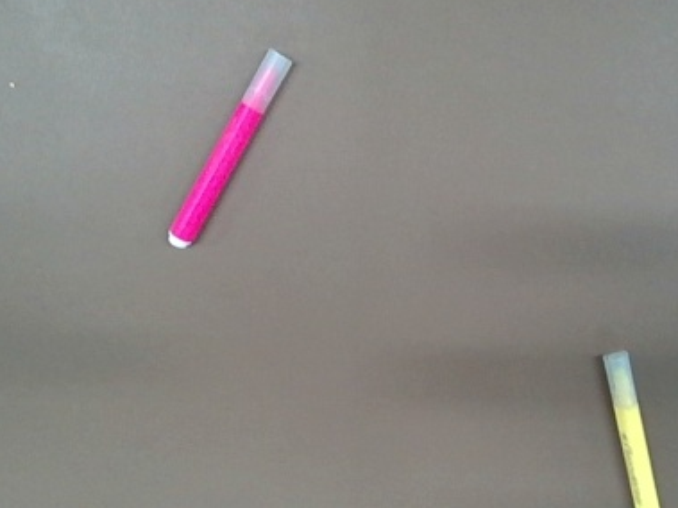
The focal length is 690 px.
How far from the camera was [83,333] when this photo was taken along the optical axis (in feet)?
1.509

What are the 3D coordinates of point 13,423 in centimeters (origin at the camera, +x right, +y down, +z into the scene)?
(-22.2, 11.6, 47.6)

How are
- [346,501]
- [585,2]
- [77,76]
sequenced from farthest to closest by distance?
[346,501], [77,76], [585,2]

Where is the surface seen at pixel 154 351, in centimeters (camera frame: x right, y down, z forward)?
(-12.1, 6.4, 45.9)

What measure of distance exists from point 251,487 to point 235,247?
168 mm

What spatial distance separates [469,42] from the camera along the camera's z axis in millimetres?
407

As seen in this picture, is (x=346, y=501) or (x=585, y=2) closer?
(x=585, y=2)

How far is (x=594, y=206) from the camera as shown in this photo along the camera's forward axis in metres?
0.421

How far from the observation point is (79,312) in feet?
1.499

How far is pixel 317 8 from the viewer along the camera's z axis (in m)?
0.409

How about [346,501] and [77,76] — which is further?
[346,501]

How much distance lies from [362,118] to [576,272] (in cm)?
16.5

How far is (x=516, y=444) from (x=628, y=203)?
0.174m

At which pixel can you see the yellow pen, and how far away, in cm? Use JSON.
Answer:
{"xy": [632, 451], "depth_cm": 44.2}

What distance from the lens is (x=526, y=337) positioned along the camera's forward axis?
0.440m

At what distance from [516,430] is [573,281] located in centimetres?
10.7

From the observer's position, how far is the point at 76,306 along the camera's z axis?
0.457 metres

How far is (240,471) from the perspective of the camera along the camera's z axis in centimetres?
47.2
